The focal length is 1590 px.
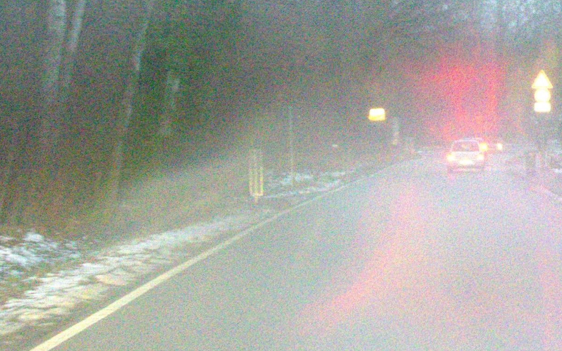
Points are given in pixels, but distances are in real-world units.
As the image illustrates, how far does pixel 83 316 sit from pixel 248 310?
1516 mm

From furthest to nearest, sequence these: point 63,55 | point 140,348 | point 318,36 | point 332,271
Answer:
point 318,36 > point 63,55 > point 332,271 > point 140,348

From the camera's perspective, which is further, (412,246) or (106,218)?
(106,218)

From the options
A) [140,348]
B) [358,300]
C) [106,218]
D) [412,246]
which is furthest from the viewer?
[106,218]

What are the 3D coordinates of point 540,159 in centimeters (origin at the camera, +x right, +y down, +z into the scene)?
(1071, -64, 6509)

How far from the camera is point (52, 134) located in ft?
94.7

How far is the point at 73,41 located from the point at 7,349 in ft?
57.9

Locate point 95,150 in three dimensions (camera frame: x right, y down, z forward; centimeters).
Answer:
(-333, -45, 2869)

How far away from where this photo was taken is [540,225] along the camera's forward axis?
214 feet

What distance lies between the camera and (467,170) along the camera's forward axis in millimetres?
67046

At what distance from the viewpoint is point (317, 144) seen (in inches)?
2645

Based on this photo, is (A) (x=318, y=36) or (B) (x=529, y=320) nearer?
(B) (x=529, y=320)

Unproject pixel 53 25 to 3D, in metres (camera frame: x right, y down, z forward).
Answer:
(-4.47, -2.92, 31.32)

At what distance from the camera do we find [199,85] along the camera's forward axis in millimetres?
36626

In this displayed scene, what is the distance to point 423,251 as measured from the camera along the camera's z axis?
70.7ft

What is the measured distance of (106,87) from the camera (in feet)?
97.8

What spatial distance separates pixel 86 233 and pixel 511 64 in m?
39.3

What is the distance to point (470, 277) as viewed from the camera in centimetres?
1741

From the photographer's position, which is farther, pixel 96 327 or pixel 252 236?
pixel 252 236

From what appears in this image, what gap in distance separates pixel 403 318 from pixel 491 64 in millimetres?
52691

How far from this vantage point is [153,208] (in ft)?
117

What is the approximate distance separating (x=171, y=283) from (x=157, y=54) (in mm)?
21353

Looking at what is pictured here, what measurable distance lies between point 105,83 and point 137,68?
0.72 m
